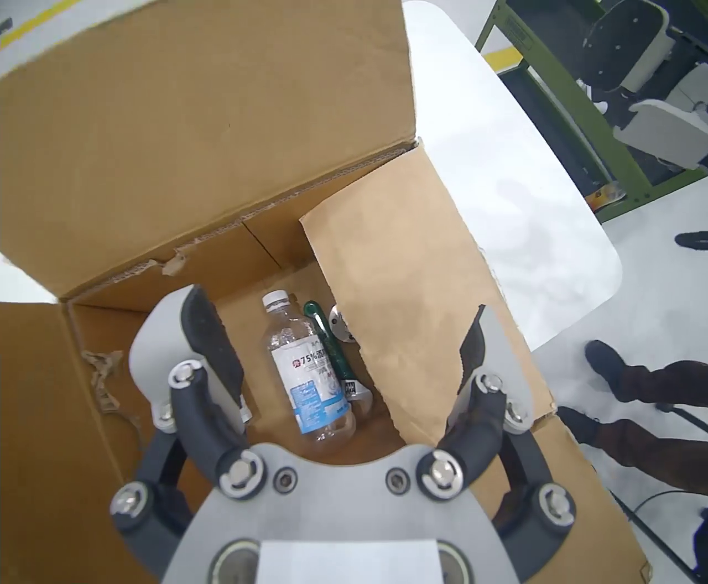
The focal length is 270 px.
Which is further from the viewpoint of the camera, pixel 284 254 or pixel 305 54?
pixel 284 254

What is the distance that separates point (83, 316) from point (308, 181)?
21.0cm

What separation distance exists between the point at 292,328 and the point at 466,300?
0.591ft

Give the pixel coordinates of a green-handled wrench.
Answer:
[326,343]

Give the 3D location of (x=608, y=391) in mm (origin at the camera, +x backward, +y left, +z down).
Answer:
(-965, -1032, 381)

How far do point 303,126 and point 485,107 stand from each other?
1.265 feet

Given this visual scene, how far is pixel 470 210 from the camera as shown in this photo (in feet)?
1.260

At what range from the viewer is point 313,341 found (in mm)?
292

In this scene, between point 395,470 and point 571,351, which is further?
point 571,351

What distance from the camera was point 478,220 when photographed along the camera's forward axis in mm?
382

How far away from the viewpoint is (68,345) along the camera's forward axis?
0.593ft

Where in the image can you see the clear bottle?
(308, 375)

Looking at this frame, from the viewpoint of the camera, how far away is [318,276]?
355 mm

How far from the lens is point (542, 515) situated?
0.060 m

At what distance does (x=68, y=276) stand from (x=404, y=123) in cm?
27.8

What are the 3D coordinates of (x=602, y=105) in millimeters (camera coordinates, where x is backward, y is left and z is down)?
(-648, -704, -520)

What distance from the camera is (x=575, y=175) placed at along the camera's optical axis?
951 mm

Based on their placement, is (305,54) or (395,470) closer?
(395,470)

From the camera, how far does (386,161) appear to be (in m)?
0.216
